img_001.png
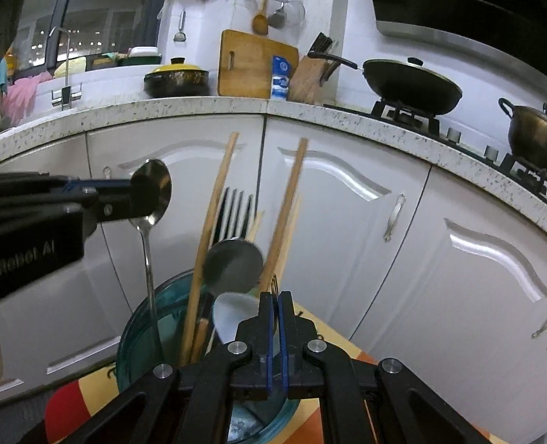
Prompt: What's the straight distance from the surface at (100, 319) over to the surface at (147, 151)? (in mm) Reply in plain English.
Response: Between the surface at (100, 319) and the surface at (147, 151), the distance is 476 mm.

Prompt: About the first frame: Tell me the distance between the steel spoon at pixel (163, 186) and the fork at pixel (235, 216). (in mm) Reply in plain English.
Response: The vector from the steel spoon at pixel (163, 186) to the fork at pixel (235, 216) has a length of 50 mm.

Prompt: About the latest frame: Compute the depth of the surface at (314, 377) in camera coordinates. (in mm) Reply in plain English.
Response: The distance between the lens and the surface at (314, 377) is 65 mm.

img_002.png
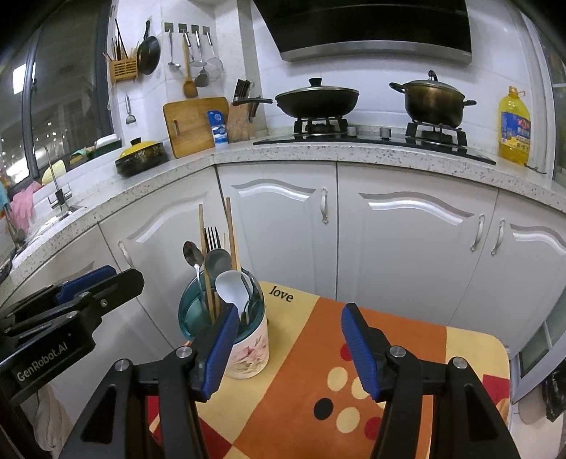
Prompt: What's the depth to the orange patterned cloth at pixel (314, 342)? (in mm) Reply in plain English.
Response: Relative to the camera, the orange patterned cloth at pixel (314, 342) sits at a depth of 338 mm.

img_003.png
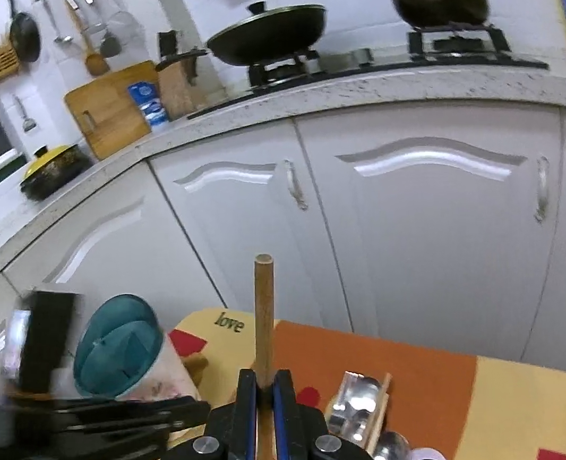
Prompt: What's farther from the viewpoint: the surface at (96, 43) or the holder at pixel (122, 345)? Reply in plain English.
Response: Comparing the holder at pixel (122, 345) and the surface at (96, 43), the more distant object is the surface at (96, 43).

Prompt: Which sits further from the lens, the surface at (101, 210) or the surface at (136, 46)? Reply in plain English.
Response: Between the surface at (136, 46) and the surface at (101, 210), the greater distance from the camera belongs to the surface at (136, 46).

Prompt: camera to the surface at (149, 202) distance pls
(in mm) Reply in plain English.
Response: The distance from the camera to the surface at (149, 202) comes out to 834 mm.

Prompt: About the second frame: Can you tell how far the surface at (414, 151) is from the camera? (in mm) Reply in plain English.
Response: The surface at (414, 151) lies at roughly 430 mm from the camera.

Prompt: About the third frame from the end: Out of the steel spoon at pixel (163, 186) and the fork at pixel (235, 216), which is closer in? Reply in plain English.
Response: In the comparison between the steel spoon at pixel (163, 186) and the fork at pixel (235, 216), the closer to the camera is the steel spoon.

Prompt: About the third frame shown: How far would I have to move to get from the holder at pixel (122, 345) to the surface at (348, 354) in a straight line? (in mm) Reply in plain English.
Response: In the real scene, the holder at pixel (122, 345) and the surface at (348, 354) are separated by 270 mm, point to point.

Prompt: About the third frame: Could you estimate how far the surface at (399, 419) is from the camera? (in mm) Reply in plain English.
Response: Looking through the camera, the surface at (399, 419) is about 265 mm away.

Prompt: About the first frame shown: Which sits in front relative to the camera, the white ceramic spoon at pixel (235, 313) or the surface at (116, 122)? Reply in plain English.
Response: Of the white ceramic spoon at pixel (235, 313) and the surface at (116, 122), the camera is closer to the white ceramic spoon at pixel (235, 313).

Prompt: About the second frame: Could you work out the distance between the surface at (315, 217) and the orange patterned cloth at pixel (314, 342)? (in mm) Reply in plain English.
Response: In the real scene, the surface at (315, 217) and the orange patterned cloth at pixel (314, 342) are separated by 414 mm, point to point.

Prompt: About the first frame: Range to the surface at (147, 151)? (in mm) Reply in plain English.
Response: The camera sees the surface at (147, 151) at a depth of 448 mm.

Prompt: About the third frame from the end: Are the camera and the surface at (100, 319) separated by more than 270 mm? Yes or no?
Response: yes

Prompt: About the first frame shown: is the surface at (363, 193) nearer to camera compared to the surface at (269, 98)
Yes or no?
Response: yes

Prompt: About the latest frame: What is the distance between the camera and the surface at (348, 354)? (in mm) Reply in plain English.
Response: The surface at (348, 354) lies at roughly 354 mm from the camera.

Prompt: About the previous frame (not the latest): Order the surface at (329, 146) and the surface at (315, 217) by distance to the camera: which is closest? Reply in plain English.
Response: Checking the surface at (329, 146) against the surface at (315, 217), the one with less depth is the surface at (329, 146).

